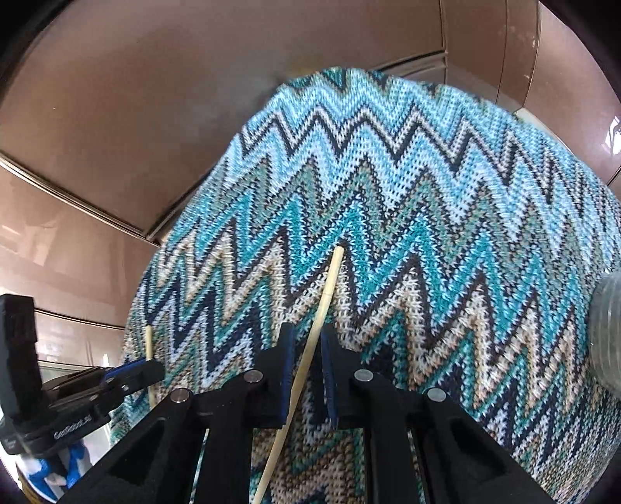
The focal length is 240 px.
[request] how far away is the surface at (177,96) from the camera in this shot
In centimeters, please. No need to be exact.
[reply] 17
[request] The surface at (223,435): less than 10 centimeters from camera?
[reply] Yes.
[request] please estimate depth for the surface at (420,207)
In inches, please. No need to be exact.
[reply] 5
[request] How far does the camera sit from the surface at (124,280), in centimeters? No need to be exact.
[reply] 33
